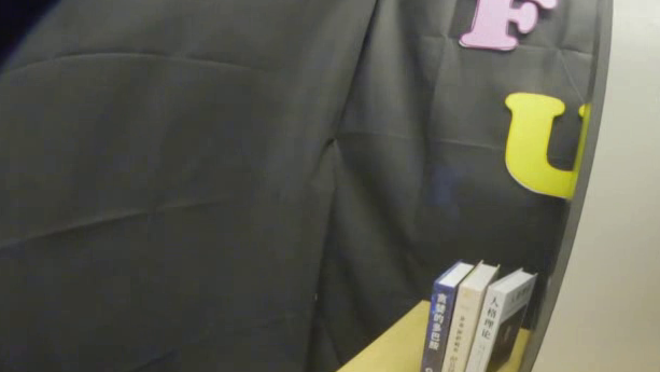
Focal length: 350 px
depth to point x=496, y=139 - 33.4 inches
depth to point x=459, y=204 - 34.9 inches
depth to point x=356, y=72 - 40.6 inches
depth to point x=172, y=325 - 27.4 inches
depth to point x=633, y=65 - 12.2 inches
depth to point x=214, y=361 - 29.4 inches
